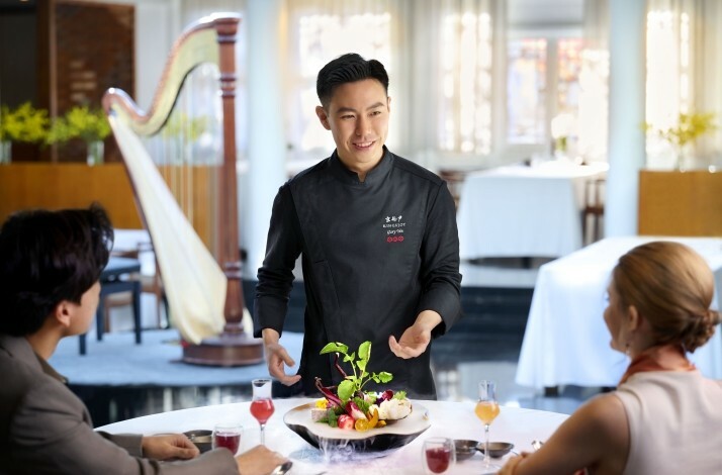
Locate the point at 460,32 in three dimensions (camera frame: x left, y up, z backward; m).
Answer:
(-1.11, 2.29, -12.96)

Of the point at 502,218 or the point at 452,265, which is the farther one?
the point at 502,218

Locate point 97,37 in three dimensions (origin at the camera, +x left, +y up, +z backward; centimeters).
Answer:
(273, 207, -1203)

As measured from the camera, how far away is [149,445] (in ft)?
7.13

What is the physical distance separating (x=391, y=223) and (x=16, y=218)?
1.08 m

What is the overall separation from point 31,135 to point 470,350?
492 cm

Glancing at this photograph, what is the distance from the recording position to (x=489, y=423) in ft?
7.68

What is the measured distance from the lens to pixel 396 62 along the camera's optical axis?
12.9 m

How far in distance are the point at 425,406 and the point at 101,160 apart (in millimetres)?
8133

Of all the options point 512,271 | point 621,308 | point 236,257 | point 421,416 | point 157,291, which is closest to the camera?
point 621,308

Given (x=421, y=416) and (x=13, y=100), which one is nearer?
(x=421, y=416)

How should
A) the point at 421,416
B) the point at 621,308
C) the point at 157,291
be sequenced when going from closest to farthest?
1. the point at 621,308
2. the point at 421,416
3. the point at 157,291

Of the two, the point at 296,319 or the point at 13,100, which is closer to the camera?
the point at 296,319

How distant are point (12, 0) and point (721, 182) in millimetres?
7450

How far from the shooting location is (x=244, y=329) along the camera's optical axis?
695 centimetres

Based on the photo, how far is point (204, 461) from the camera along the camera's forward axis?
6.39 feet

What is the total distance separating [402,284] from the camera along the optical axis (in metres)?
2.63

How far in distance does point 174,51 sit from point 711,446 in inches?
188

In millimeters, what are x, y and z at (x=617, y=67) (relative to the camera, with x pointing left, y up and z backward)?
(-2015, 1340, -9125)

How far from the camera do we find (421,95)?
512 inches

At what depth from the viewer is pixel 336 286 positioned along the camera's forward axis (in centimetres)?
264

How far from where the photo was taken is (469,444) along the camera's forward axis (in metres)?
2.25

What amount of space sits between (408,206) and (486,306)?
5.95 metres
